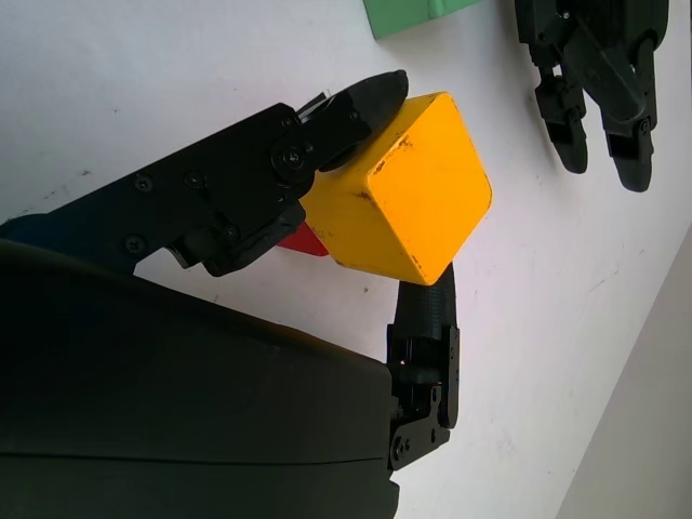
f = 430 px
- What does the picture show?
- A black robot gripper holds a yellow-orange block over a white surface, with red and green objects partly visible and another black gripper nearby.
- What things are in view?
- A yellow-orange block, part of a red object, part of a green object, two black grippers and a white surface.
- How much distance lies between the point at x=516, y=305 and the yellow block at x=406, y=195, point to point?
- 0.308 m.
